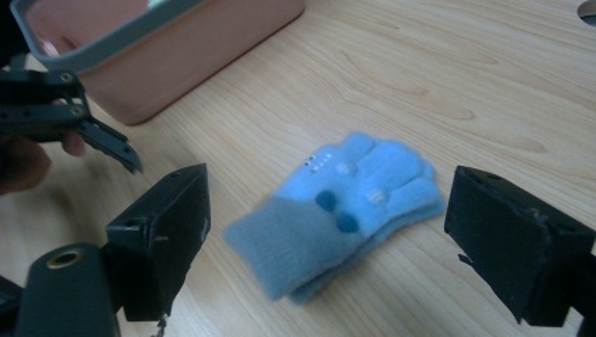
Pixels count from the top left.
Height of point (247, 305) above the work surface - 0.000 m
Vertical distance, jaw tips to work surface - 0.098 m
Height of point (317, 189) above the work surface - 0.018 m
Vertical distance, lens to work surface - 0.196 m
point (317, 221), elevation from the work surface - 0.019 m
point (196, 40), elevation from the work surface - 0.045 m
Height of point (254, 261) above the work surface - 0.026 m
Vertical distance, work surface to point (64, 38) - 0.039 m
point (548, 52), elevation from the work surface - 0.000 m
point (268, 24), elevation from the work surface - 0.016 m
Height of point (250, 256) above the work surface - 0.026 m
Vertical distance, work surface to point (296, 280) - 0.021 m
